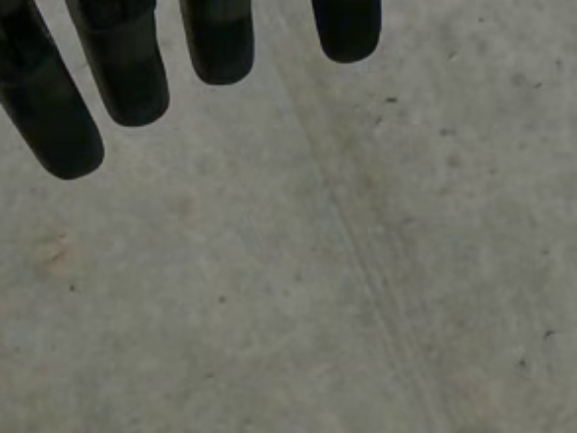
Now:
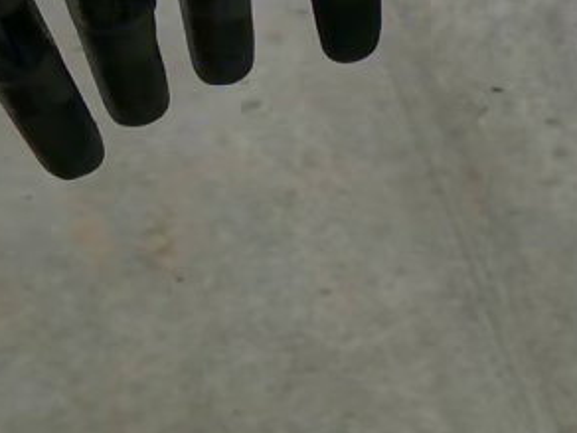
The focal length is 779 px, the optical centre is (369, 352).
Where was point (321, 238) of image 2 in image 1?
[217, 246]
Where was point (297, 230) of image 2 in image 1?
[193, 238]
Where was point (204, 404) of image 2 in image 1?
[100, 413]
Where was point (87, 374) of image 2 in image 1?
out of view
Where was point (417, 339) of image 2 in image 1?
[315, 344]
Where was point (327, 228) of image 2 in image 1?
[223, 236]
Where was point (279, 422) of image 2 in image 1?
[177, 429]
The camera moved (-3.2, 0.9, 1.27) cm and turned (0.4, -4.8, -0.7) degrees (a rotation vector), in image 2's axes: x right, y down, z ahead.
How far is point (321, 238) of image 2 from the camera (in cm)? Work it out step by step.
In image 1: (217, 246)
Lens distortion: small
Corrected for the turn = (217, 246) rotated by (-0.4, 4.8, 0.7) degrees = (285, 251)
Shift in x = 285 − 321 = -36 px
Pixels from centre = 285 − 369 = -84 px
Depth = (focal length × move right − pixels from centre × move ahead) ÷ shift = (779 × (-3.2) − (-84) × 1.27) ÷ (-36) = (-2492.8 − (-106.68)) ÷ (-36) = -2386.12 ÷ (-36) = 66.3 cm
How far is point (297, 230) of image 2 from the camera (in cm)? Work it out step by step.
In image 1: (193, 238)
Lens distortion: small
Corrected for the turn = (193, 238) rotated by (-0.4, 4.8, 0.7) degrees = (262, 244)
Shift in x = 262 − 297 = -35 px
Pixels from centre = 262 − 369 = -107 px
Depth = (focal length × move right − pixels from centre × move ahead) ÷ shift = (779 × (-3.2) − (-107) × 1.27) ÷ (-35) = (-2492.8 − (-135.89)) ÷ (-35) = -2356.91 ÷ (-35) = 67.3 cm
